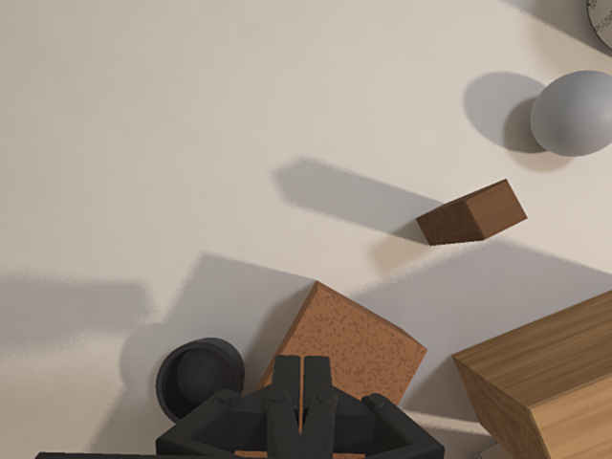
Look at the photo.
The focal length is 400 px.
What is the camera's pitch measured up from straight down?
around 4°
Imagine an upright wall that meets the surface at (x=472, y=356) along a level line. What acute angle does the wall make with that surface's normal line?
around 90°
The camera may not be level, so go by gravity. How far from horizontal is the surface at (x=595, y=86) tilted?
around 22°
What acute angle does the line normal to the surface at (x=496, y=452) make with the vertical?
around 90°
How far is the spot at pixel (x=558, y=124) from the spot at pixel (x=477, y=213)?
around 8.3 centimeters
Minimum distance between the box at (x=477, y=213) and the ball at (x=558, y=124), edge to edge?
around 5.3 centimeters
